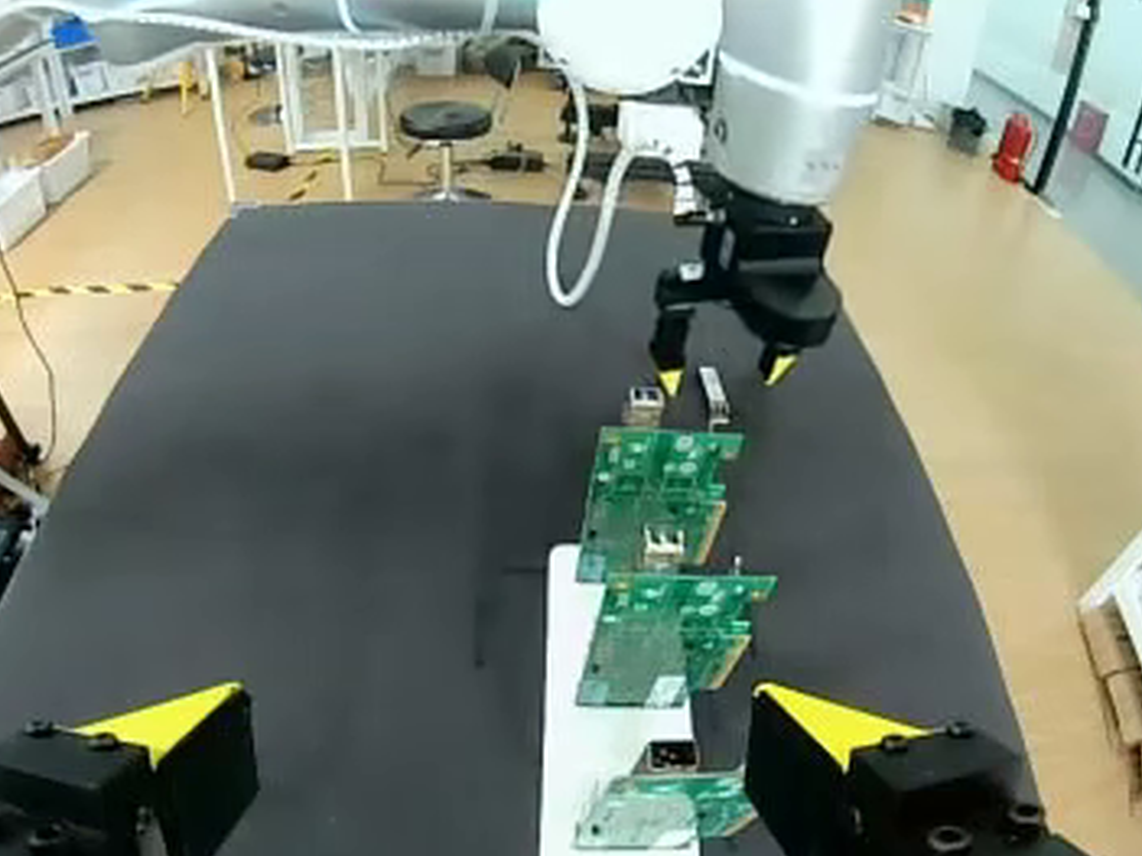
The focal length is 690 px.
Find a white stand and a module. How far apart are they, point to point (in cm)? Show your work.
White stand: pixel (593, 746), depth ≈ 33.8 cm
Module: pixel (658, 486), depth ≈ 32.2 cm
Gap in the image plane ≈ 14.1 cm
Depth gap = 33.8 - 32.2 = 1.6 cm
Total distance = √(gap in the image plane² + depth gap²) = √(14.1² + 1.6²) = 14.2 cm
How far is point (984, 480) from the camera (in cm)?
151.4
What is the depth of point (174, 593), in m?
0.389
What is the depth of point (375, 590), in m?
0.403
